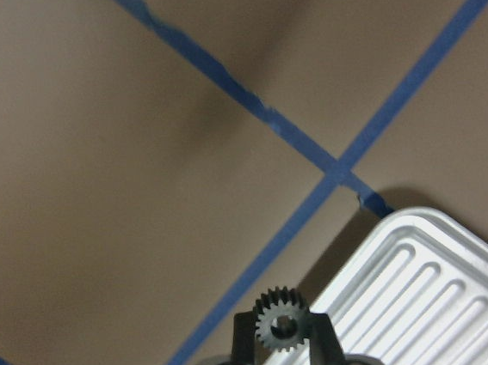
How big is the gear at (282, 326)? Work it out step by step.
True span ≈ 2.1 cm
Endpoints: (279, 287), (284, 348)
Span in pixels = √((284 − 279)² + (348 − 287)²) = 61 px
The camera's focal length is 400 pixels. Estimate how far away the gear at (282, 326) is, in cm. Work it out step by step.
Depth = focal length × true span / span in pixels = 400 × 2.1 / 61 = 13.8 cm
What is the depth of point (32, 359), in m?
0.268
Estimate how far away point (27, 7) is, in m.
0.207
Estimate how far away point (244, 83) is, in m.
0.215
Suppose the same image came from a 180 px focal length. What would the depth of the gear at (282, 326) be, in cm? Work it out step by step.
Depth = focal length × true span / span in pixels = 180 × 2.1 / 61 = 6.2 cm
